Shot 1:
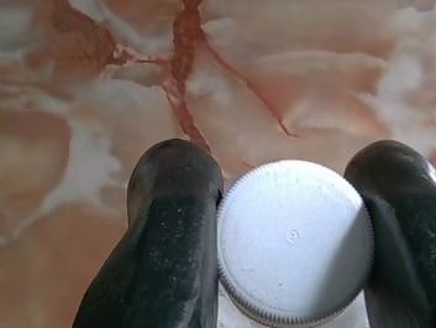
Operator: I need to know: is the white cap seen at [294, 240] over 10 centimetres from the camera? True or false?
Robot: False.
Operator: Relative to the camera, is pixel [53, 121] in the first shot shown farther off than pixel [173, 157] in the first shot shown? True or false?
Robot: True.
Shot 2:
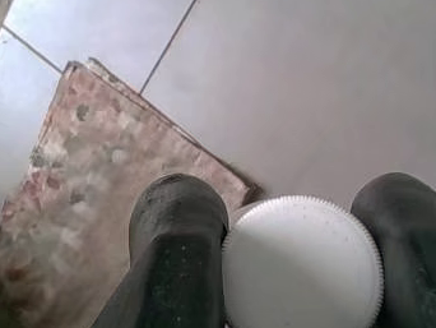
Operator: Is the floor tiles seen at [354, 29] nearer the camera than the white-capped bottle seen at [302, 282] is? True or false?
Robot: False.
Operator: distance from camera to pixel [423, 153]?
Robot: 59.6 centimetres.
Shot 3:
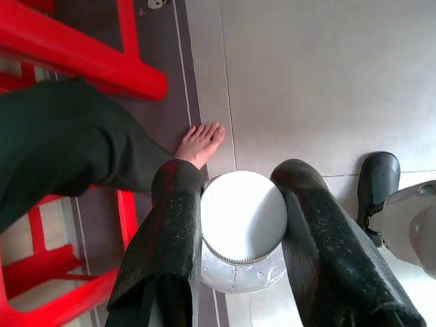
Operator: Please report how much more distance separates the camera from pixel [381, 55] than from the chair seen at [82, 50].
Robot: 9.7 centimetres.
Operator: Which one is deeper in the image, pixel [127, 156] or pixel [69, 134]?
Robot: Pixel [127, 156].
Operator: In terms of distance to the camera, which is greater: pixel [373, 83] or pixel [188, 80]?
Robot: Pixel [188, 80].
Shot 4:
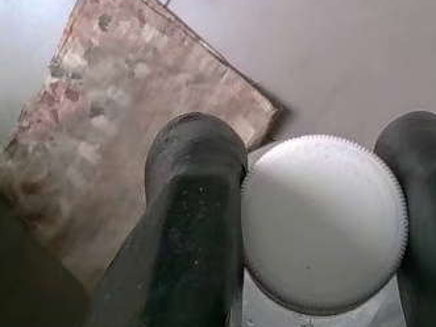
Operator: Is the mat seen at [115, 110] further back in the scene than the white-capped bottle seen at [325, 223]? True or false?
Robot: True.
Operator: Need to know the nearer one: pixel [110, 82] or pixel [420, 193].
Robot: Pixel [420, 193].
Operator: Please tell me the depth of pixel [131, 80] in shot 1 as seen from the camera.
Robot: 25.4 centimetres.
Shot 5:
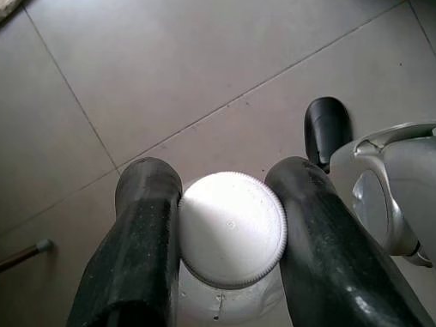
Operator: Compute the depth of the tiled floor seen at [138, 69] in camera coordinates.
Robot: 65.7 centimetres.
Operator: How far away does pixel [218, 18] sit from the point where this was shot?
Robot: 61.2 centimetres.
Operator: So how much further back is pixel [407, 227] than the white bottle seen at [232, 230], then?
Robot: 16.8 centimetres.
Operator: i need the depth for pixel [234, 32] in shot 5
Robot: 61.2 centimetres.
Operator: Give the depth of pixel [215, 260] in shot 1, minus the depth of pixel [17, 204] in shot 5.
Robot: -72.5 centimetres.
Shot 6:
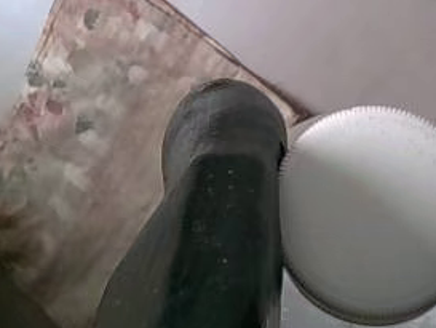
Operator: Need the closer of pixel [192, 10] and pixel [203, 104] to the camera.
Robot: Pixel [203, 104].
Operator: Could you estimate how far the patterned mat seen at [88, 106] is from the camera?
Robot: 77.9 centimetres.
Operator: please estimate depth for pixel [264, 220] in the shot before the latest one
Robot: 8.1 centimetres.
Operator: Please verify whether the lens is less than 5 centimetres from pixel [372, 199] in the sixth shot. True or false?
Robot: False.
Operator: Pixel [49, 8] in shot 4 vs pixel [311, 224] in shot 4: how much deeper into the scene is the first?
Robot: 68.1 centimetres.
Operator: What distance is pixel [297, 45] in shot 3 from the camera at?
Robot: 61.2 centimetres.
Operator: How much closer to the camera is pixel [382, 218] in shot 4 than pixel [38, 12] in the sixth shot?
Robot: 70.2 centimetres.
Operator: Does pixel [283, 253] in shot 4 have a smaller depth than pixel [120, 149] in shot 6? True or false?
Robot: True.
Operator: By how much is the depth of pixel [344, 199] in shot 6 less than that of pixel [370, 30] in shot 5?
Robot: 50.1 centimetres.
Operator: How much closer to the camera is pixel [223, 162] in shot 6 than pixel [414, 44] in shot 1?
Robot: 17.2 centimetres.
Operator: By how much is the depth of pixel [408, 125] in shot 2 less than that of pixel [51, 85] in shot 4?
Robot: 19.1 centimetres.
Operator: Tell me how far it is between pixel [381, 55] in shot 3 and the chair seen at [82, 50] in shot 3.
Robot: 57.6 centimetres.
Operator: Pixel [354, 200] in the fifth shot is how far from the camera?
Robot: 32.0 centimetres.
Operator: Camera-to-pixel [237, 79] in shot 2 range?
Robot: 66.3 centimetres.
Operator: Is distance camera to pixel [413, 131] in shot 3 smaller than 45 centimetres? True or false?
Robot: False.
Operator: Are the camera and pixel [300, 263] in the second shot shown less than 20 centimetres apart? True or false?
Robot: True.
